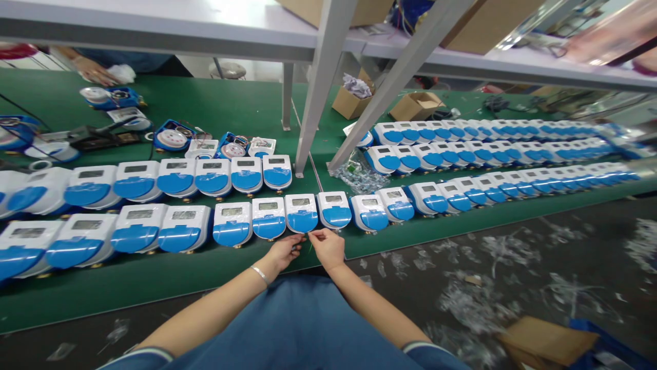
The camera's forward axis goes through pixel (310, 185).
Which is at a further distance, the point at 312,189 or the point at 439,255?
the point at 439,255

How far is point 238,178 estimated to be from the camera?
19.34 inches

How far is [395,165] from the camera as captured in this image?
630 millimetres

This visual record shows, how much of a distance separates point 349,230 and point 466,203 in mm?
439

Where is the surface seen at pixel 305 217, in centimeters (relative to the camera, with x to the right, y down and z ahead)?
(-1.5, 11.9, 46.0)

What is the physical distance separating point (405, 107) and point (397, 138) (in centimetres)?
30.1

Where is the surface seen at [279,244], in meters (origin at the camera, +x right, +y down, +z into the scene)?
(-0.074, 0.188, 0.394)

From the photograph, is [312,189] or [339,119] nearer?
[312,189]

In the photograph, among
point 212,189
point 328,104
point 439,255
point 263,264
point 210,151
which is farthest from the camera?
point 439,255

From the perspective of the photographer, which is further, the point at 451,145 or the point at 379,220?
the point at 451,145

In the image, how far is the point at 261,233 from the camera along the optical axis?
431 mm

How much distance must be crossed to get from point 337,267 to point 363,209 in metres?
0.22

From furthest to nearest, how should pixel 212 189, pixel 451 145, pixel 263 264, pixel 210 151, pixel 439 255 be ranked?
pixel 439 255
pixel 451 145
pixel 210 151
pixel 212 189
pixel 263 264

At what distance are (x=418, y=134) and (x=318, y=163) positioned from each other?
19.25 inches

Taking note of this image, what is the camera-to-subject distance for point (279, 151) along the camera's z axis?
694 millimetres

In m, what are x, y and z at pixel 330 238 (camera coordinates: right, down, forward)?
(0.047, 0.167, 0.392)

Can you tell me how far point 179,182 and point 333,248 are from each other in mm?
475

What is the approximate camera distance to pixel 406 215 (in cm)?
52.4

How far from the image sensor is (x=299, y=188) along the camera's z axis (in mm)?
630

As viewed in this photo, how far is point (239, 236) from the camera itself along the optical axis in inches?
16.33

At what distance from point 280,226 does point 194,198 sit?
1.068 ft

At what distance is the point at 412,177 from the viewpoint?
2.511ft

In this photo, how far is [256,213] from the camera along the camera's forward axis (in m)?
0.45
